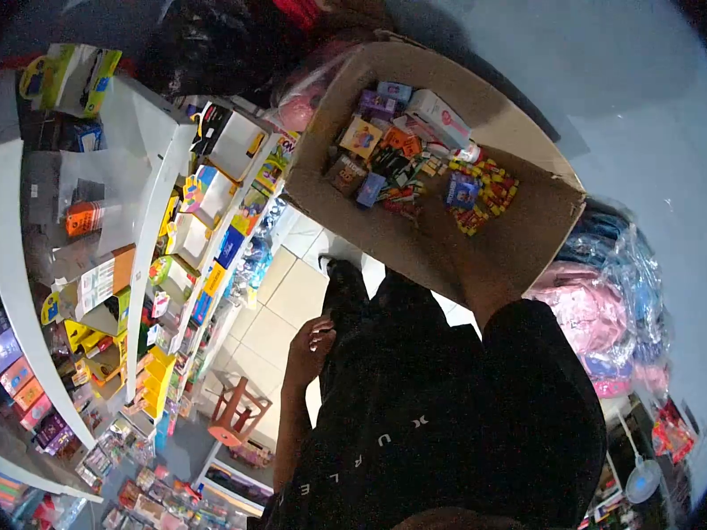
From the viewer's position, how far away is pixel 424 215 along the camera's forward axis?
0.71 m

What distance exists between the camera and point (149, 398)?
1.01 metres

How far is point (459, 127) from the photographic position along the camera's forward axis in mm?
540

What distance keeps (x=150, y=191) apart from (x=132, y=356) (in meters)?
0.47

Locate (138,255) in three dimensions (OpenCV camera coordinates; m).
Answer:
(-0.351, -0.017, 0.346)

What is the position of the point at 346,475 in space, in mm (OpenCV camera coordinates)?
(-12, 445, 453)

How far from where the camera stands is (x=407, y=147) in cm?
62.4

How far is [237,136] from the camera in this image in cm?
52.3

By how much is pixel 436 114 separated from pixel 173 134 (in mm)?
498

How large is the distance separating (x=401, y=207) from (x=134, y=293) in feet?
2.15

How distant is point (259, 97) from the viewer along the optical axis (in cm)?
71.2

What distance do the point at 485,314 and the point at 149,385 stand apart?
1.44m

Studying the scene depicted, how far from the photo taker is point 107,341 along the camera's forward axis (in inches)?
17.40

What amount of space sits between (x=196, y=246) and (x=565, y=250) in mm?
990

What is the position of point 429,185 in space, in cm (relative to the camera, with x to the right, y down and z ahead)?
(20.6, -21.4, 69.5)

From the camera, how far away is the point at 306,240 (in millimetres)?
1371

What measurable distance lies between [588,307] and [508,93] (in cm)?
54.8

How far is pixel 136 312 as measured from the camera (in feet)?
1.39
